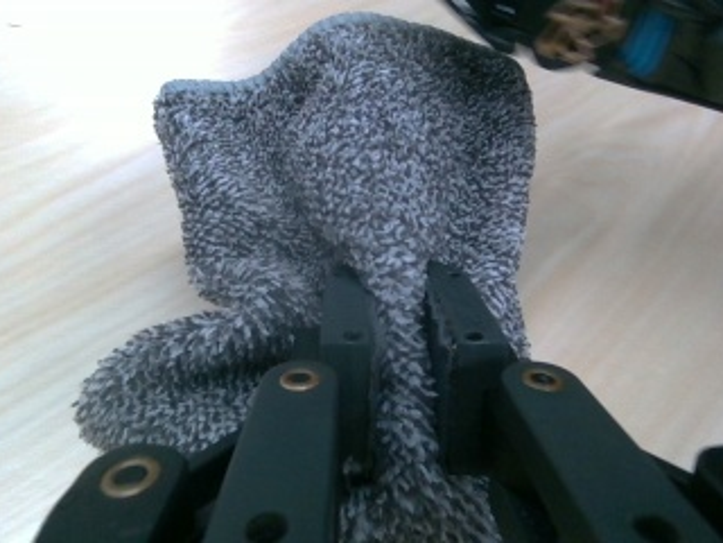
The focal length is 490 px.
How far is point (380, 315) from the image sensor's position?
3.56 inches

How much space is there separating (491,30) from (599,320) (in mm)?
135

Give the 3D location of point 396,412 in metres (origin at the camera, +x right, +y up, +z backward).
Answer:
(0.006, -0.024, -0.082)

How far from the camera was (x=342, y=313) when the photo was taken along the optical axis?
8.2 centimetres

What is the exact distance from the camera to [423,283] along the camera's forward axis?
0.094 m

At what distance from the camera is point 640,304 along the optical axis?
0.209m

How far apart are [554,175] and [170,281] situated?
0.180 metres

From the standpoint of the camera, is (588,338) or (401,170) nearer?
(401,170)

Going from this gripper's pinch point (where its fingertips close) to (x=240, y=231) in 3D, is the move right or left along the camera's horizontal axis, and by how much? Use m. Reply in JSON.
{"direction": "left", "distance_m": 0.033}

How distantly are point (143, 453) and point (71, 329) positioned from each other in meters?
0.121

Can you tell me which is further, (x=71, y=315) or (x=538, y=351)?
(x=538, y=351)

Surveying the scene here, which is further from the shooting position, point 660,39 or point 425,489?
point 660,39

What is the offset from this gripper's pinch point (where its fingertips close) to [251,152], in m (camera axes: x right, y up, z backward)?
(-0.033, 0.037, -0.006)

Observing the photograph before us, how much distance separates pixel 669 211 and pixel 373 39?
7.61 inches

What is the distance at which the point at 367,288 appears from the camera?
0.304 ft

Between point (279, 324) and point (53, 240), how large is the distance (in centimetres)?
12.5

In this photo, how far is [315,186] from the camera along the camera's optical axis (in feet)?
0.333

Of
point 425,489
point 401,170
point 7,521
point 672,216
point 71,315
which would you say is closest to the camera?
point 425,489

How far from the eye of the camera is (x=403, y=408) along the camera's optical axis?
0.082 m

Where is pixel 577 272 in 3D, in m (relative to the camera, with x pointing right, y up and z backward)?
(0.091, -0.001, -0.210)

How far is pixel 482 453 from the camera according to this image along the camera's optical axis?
77 millimetres

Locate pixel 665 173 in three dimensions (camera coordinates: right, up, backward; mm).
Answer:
(155, 50, -254)

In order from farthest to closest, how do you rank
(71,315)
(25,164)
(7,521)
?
(25,164)
(71,315)
(7,521)

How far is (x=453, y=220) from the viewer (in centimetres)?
10.9

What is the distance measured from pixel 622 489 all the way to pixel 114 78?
0.791 ft

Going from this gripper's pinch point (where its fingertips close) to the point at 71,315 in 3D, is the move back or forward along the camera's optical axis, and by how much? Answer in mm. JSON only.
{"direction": "forward", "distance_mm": 46}

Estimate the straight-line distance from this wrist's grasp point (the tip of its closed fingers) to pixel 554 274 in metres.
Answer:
0.120
